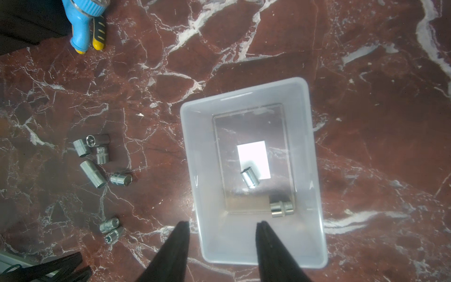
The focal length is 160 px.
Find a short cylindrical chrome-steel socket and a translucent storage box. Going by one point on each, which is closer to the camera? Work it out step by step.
Short cylindrical chrome-steel socket: at (88, 166), depth ~ 26.2 cm
Translucent storage box: at (246, 127), depth ~ 20.5 cm
Comparison: 20.5 < 26.2
Closer: translucent storage box
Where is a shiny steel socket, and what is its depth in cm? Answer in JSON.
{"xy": [119, 178], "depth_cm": 24.3}
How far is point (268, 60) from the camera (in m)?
0.19
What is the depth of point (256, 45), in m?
0.20
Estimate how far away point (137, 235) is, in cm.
26.5
